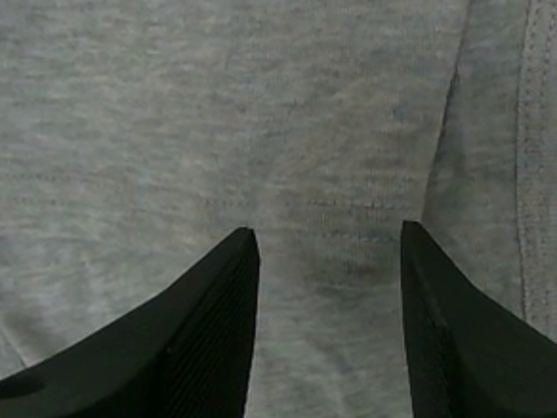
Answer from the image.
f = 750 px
Prompt: what's the real distance point <300, 65> to point <426, 83>
a. 3.1 cm
b. 4.8 cm
Response: a. 3.1 cm

Prompt: Would point <441, 218> be farther from the viewpoint than point <113, 199>?
a. No
b. Yes
Response: a. No

Prompt: depth of point <300, 65>
a. 61.6 cm
b. 17.6 cm
c. 32.9 cm
d. 115.4 cm
Response: b. 17.6 cm

Prompt: How far into the scene is point <61, 33>, counting from the camera?
a. 20.7 cm
b. 12.4 cm
Response: a. 20.7 cm

Prompt: Say the depth of point <4, 83>.
a. 14.3 cm
b. 22.0 cm
Response: b. 22.0 cm

